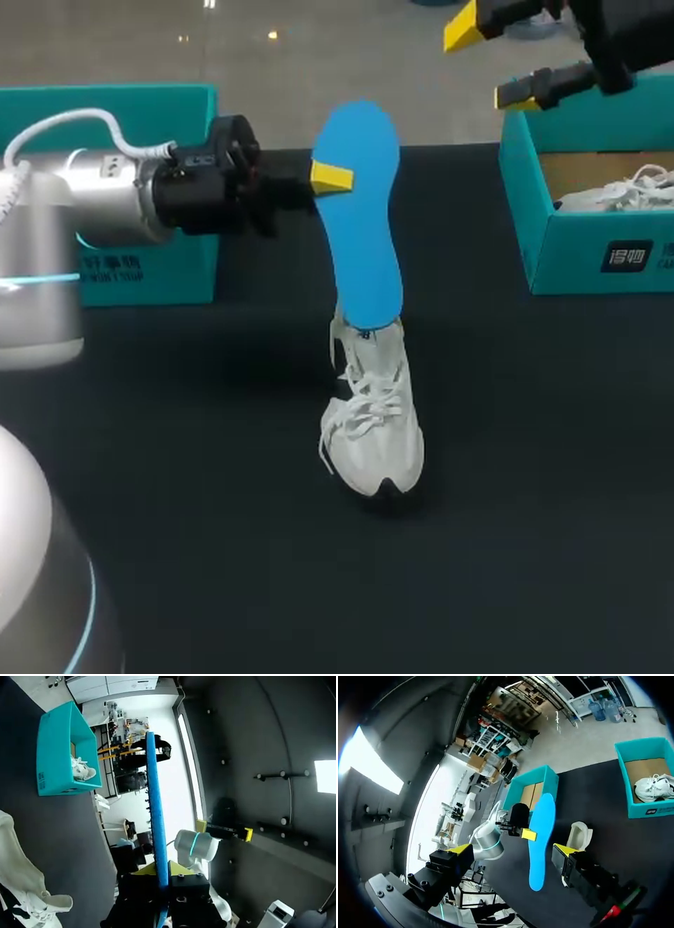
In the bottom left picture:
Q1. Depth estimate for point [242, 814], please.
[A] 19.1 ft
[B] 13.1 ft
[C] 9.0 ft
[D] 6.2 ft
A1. C

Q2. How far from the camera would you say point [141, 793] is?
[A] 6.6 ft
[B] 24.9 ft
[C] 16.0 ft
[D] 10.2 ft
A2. D

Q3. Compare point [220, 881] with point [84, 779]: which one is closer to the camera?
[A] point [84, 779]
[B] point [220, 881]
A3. A

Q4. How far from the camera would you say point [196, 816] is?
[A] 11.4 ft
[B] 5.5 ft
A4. A

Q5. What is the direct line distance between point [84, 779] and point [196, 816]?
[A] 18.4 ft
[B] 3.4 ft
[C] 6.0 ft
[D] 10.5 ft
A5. D

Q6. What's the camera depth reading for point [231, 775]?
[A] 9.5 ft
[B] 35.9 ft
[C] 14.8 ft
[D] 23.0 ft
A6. A

